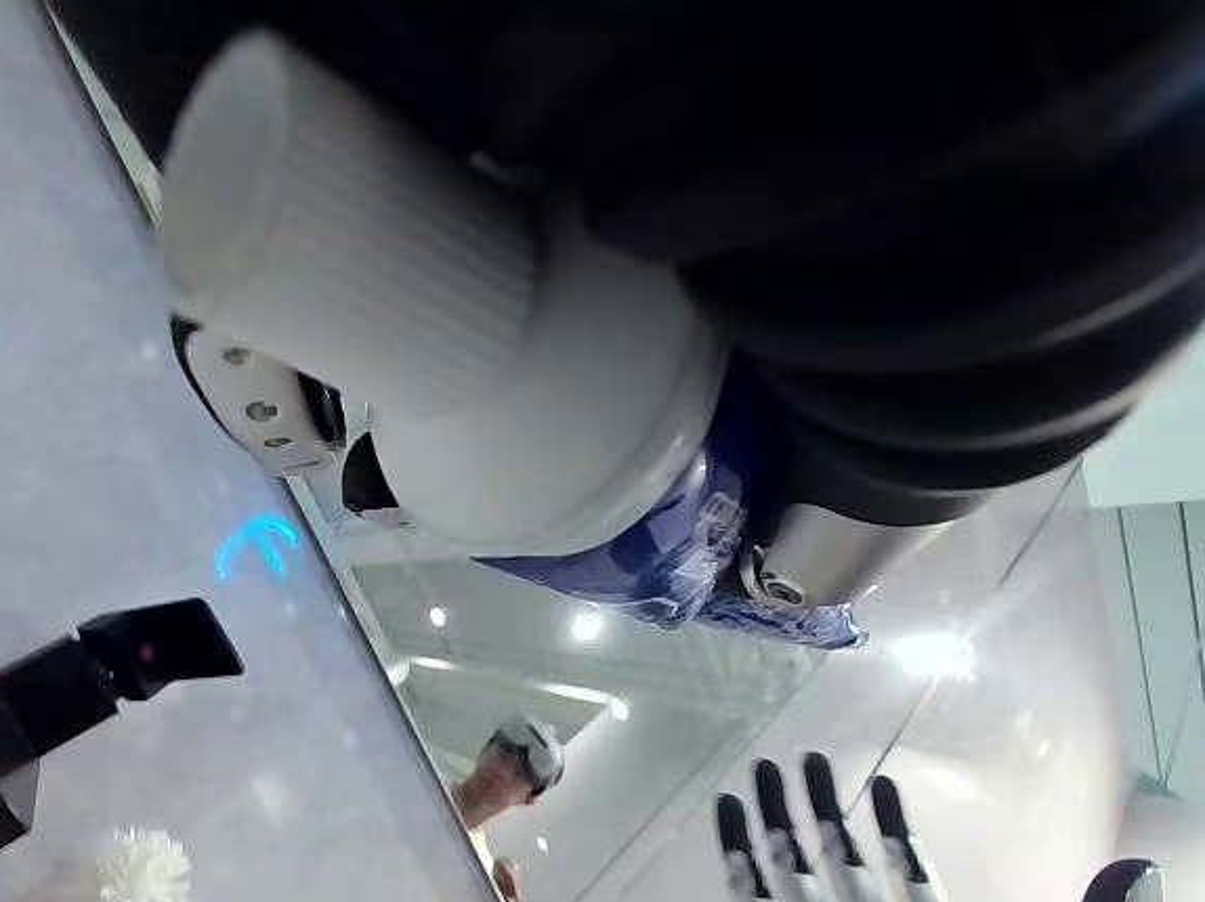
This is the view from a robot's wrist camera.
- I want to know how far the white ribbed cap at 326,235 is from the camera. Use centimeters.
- 5.3 centimeters.
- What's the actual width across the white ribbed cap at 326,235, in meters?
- 0.024 meters.
